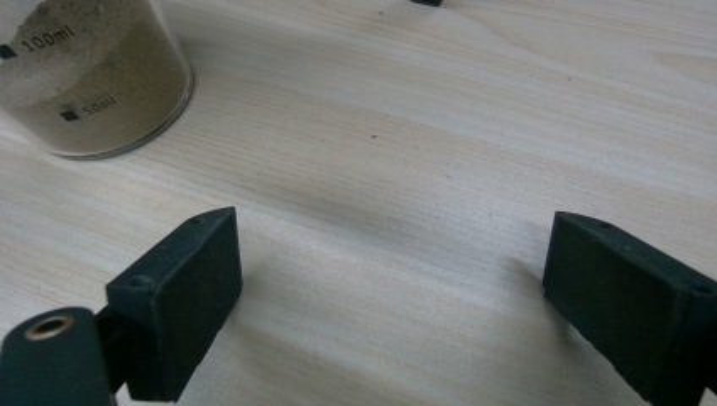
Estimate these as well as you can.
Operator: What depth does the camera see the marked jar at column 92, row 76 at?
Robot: roughly 3.9 in
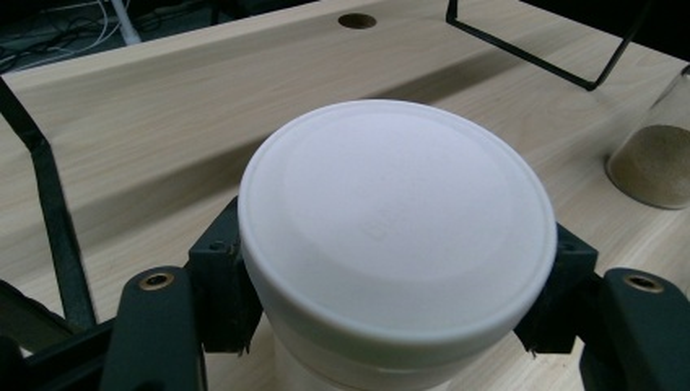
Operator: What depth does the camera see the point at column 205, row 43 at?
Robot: roughly 15.6 in
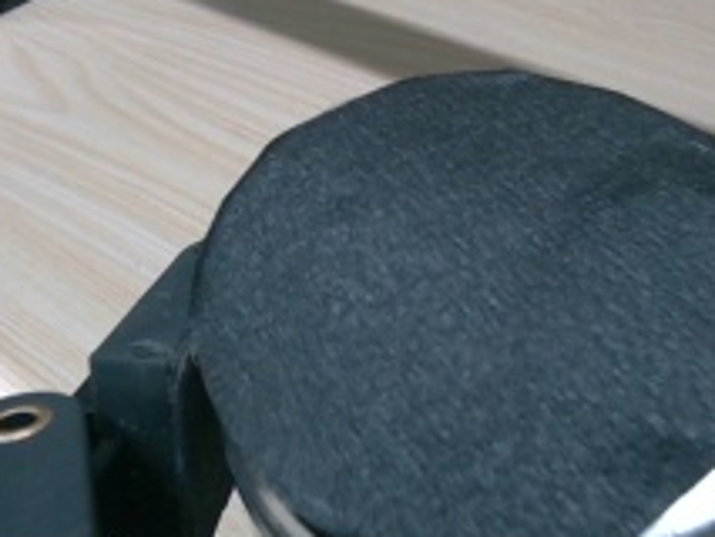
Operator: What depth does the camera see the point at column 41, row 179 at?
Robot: roughly 11.5 in
